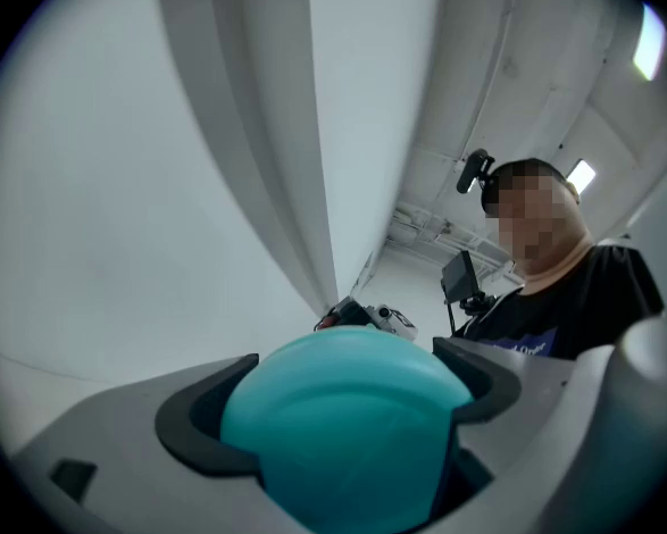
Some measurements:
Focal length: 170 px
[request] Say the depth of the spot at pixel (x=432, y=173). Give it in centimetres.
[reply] 157.8 centimeters or so.
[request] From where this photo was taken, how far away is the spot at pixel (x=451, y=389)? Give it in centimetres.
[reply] Approximately 6.2 centimeters.
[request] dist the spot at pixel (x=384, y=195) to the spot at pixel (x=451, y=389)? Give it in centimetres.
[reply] My estimate is 126.7 centimeters.
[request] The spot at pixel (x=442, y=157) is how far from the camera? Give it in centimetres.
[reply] 136.1 centimeters or so.
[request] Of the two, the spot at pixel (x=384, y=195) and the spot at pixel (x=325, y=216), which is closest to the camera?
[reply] It looks like the spot at pixel (x=325, y=216) is nearer.
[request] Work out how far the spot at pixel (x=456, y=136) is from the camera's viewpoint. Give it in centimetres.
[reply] The depth is 112.6 centimeters.
